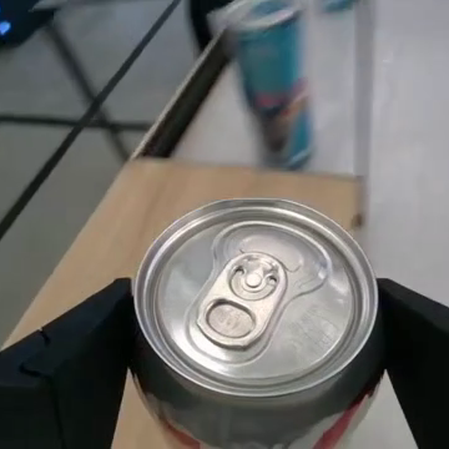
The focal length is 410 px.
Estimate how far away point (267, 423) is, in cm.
7.9
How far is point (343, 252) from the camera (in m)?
0.095
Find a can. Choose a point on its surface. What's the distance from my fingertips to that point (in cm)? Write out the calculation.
Where the fingertips would meet: at (254, 299), depth ≈ 11.0 cm
Can: at (258, 357), depth ≈ 8.2 cm
Forward = object depth − fingertip depth = 8.2 − 11.0 = -2.8 cm
Right of the fingertips ≈ -0.2 cm
Down from the fingertips ≈ 0.7 cm
Straight-line distance = √(forward² + right² + down²) = √((-2.8)² + (-0.2)² + 0.7²) = 2.9 cm
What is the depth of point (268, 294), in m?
0.089
